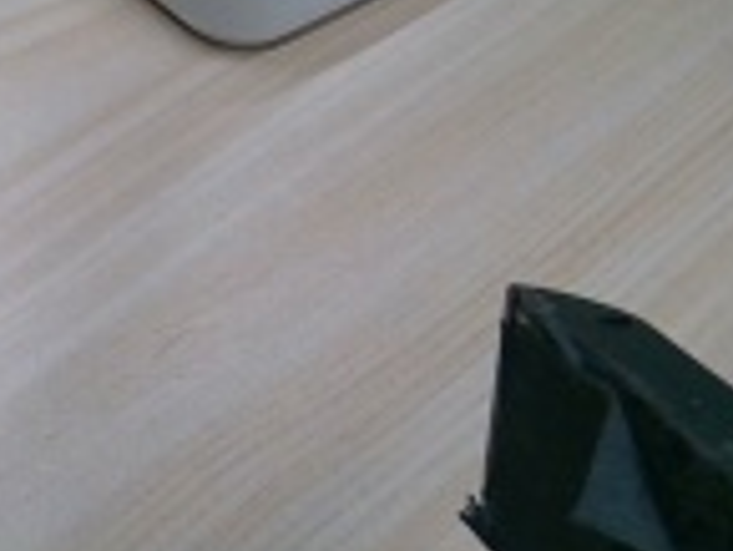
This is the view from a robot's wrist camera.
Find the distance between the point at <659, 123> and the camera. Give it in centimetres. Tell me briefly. Seen from the camera, the point at <659, 123> lies at a depth of 24.1 centimetres.
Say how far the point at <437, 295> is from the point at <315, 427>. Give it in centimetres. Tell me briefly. The straight-line distance between the point at <437, 295> and the point at <315, 427> is 3.7 centimetres.
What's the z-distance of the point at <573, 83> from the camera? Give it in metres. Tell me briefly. The point at <573, 83> lies at roughly 0.244 metres from the camera.
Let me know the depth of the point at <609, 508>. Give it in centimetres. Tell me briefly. The point at <609, 508> has a depth from the camera of 8.8 centimetres.
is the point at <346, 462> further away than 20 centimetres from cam no
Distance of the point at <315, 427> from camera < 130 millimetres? no
